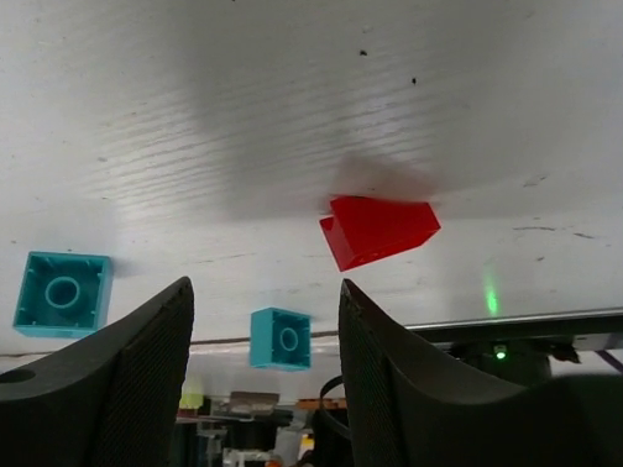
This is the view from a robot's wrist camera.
[INFO] the red lego at (366, 229) grasp width (centimetres): 2.0
[INFO] real length of the red lego at (366, 229) (centimetres): 3.5
